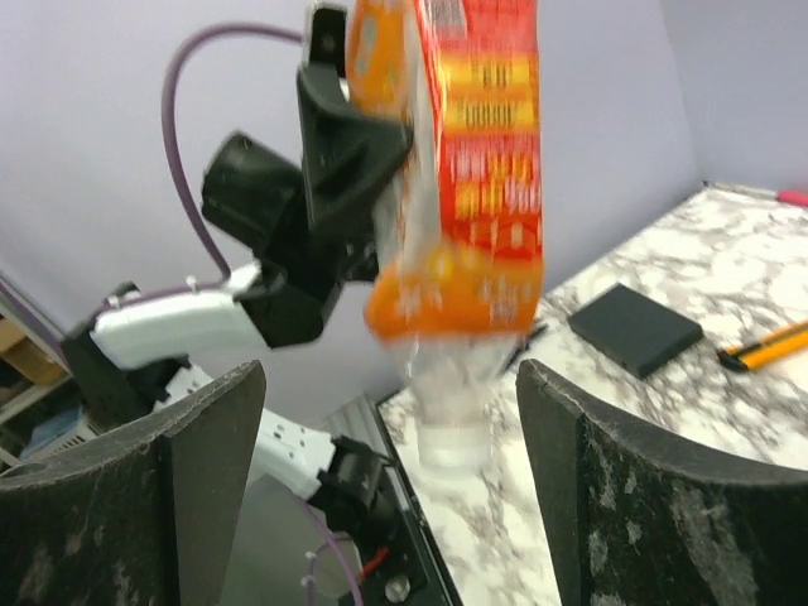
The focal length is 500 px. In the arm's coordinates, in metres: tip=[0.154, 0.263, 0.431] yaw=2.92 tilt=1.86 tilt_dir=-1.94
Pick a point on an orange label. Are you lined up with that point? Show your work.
Orange label: at (475, 283)
Where the gripper would land if lowered straight down: below the image
Gap right in the image ≈ 0.032 m
Gap up in the image ≈ 0.023 m
Image right, in the arm's axes = (cos(yaw), sin(yaw)) = (cos(2.92), sin(2.92)) = (-0.976, 0.220)
Image up, in the arm's axes = (-sin(yaw), cos(yaw)) = (-0.220, -0.976)
Move = gap right * image right + gap up * image up = 0.032 * (-0.976, 0.220) + 0.023 * (-0.220, -0.976) = (-0.036, -0.015) m
New position = tip + move = (0.154, 0.263) + (-0.036, -0.015) = (0.118, 0.248) m
Distance to move = sqrt((-0.036)^2 + (-0.015)^2) = 0.039 m
Lined up (within 0.02 m)? 0.039 >= 0.02, so no
